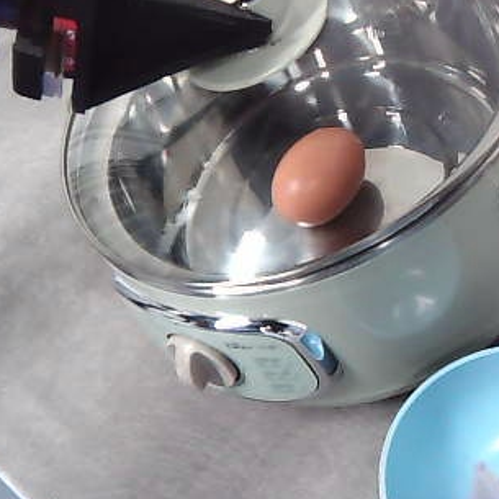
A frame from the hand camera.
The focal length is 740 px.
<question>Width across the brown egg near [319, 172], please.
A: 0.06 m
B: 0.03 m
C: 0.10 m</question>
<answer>A</answer>
